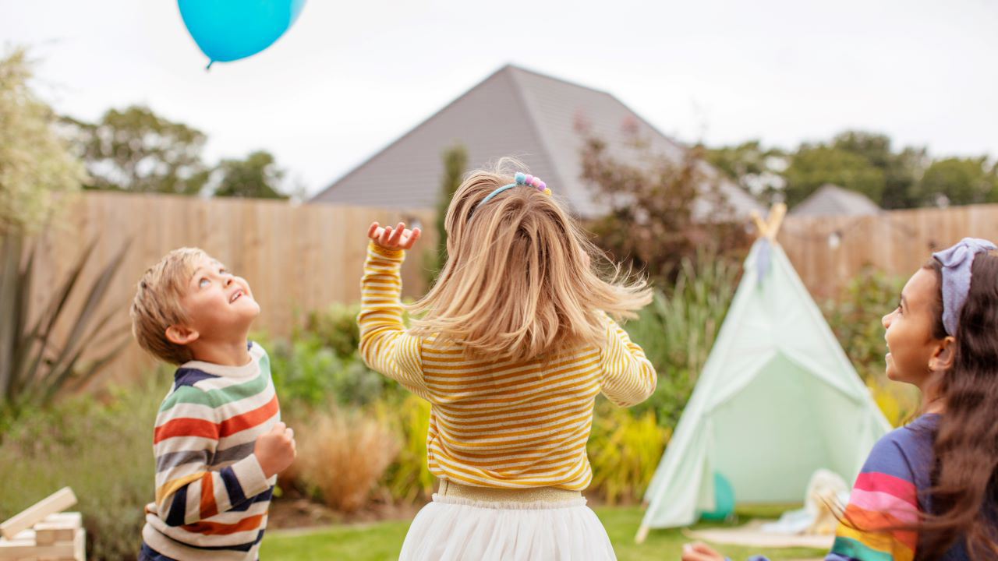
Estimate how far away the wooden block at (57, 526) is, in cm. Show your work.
Edge pixels: (33, 529), (82, 522)
Actual size ≈ 15.4 cm
Apparent size = √((82 - 33)² + (529 - 522)²) = 49 px
Focal length ≈ 770 px
Depth = focal length × actual size / apparent size = 770 × 15.4 / 49 = 242.0 cm
